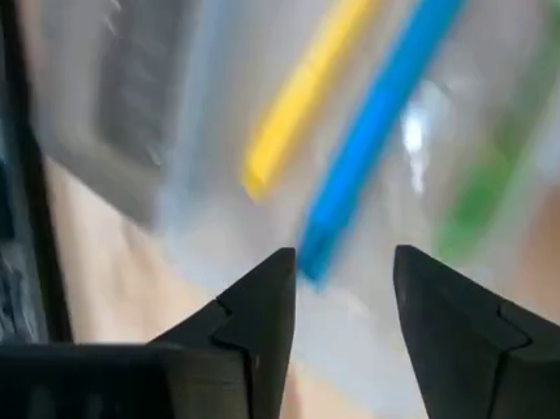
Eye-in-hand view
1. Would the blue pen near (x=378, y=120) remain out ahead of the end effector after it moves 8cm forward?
No.
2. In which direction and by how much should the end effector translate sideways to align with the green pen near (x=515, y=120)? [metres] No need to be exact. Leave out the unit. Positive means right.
0.06
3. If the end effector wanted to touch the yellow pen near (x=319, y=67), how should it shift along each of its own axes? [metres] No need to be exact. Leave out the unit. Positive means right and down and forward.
-0.01, -0.05, 0.07
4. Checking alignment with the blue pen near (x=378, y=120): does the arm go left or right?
right
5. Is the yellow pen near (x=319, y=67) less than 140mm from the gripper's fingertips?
Yes.
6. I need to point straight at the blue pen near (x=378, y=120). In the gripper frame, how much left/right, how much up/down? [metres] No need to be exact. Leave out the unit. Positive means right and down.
0.01, -0.03
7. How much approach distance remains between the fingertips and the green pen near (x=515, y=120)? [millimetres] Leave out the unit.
40
